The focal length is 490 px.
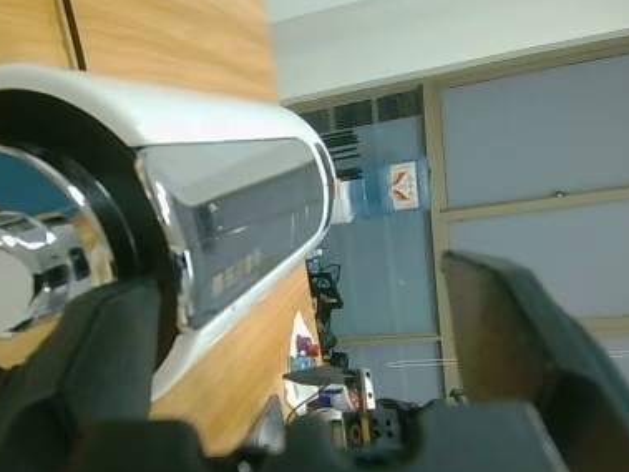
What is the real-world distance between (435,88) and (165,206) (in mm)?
2079

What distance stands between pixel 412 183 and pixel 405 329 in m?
0.679

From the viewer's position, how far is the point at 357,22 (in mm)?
1804

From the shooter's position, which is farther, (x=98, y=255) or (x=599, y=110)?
(x=599, y=110)

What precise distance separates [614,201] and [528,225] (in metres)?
0.314

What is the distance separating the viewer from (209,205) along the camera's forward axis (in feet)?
0.476

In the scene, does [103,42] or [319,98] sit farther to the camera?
[319,98]

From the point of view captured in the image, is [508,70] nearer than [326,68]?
No

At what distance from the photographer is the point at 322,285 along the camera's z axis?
214.7 cm

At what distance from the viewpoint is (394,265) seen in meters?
2.256

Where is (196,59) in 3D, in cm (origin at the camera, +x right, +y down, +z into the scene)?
(-15.2, -22.3, 66.4)

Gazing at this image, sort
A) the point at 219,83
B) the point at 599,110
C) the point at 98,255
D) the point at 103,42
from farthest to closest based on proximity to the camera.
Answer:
the point at 599,110, the point at 219,83, the point at 103,42, the point at 98,255

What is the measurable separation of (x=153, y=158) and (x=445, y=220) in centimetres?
211.2

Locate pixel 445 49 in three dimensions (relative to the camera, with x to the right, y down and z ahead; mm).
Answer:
(429, -606, 1763)

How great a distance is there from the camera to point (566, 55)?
1972 mm

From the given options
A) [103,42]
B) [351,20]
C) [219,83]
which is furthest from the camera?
[351,20]

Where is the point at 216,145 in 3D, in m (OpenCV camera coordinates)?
(-0.032, -0.029, 0.164)

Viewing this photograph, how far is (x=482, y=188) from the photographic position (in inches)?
82.89

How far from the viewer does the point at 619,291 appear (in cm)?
208.1

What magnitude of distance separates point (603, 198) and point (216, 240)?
2212mm

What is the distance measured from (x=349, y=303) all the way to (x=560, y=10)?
4.365ft

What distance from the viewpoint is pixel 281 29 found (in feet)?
6.078

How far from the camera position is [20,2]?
1.226 feet
